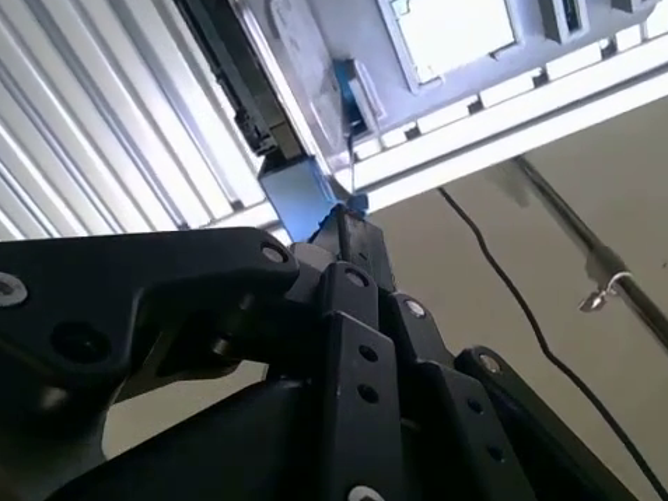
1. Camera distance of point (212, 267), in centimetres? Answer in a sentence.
Measured from the camera, point (212, 267) is 9.8 cm away.
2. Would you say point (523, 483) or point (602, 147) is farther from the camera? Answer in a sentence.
Seen from the camera, of point (523, 483) and point (602, 147) the further one is point (602, 147).
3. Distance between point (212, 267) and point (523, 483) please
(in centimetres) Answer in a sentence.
Point (212, 267) and point (523, 483) sit about 6.1 cm from each other.
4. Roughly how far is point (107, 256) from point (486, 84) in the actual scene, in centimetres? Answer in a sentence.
Point (486, 84) lies at a distance from point (107, 256) of about 28.1 cm.
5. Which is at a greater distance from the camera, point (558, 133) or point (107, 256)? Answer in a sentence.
Between point (558, 133) and point (107, 256), the one lying at greater depth is point (558, 133).
